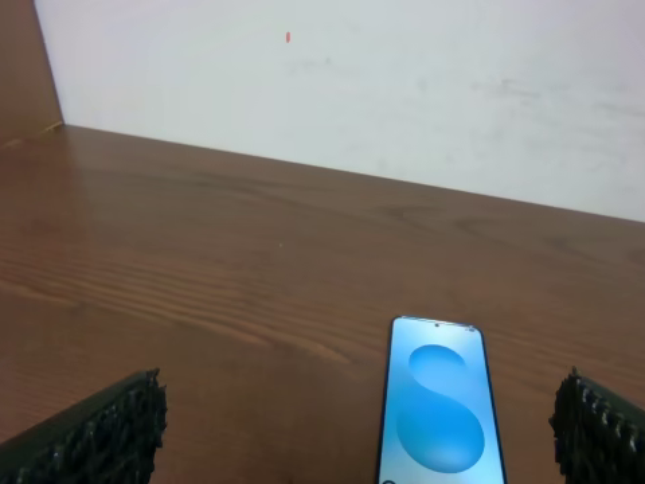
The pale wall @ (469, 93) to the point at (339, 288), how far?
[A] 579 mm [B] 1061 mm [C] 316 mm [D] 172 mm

C

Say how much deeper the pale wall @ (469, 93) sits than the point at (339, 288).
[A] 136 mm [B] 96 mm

A

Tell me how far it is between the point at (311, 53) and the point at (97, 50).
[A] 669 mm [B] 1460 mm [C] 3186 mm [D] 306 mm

D

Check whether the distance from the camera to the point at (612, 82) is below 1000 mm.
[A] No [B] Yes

B

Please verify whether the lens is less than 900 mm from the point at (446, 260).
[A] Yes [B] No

A

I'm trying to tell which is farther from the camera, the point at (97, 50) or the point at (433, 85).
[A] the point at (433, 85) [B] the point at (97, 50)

B

